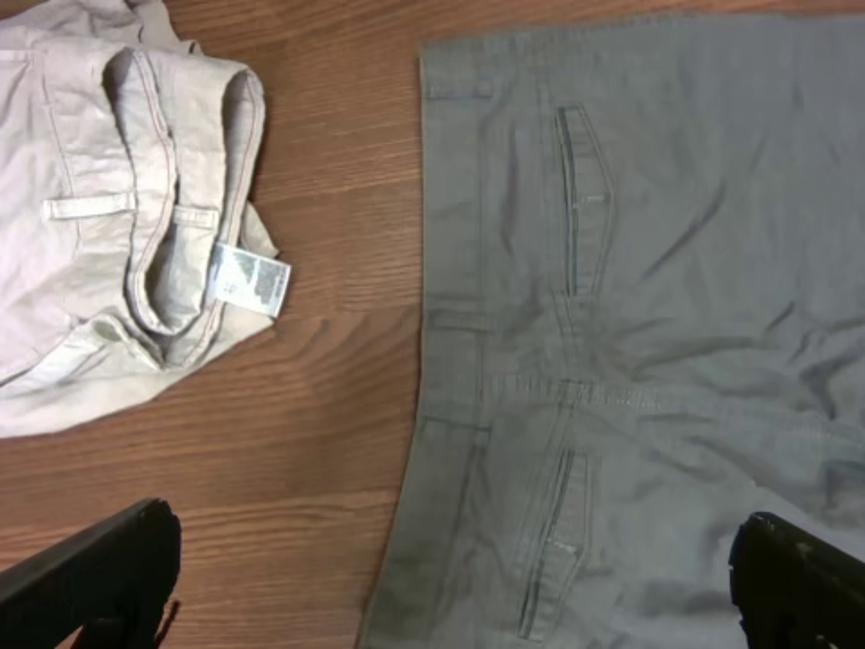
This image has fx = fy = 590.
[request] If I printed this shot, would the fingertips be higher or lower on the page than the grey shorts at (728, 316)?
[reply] In the shot, the fingertips appear lower than the grey shorts at (728, 316).
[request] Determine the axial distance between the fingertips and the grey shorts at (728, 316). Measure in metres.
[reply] 0.293 metres or so.
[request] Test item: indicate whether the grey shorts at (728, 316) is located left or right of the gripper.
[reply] For the grey shorts at (728, 316), it's right.
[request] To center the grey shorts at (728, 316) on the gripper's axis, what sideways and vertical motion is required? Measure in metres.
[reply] Shift 0.184 metres to the right and 0.098 metres down.
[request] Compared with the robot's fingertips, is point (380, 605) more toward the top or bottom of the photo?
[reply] Point (380, 605) is closer to the bottom edge than the robot's fingertips.
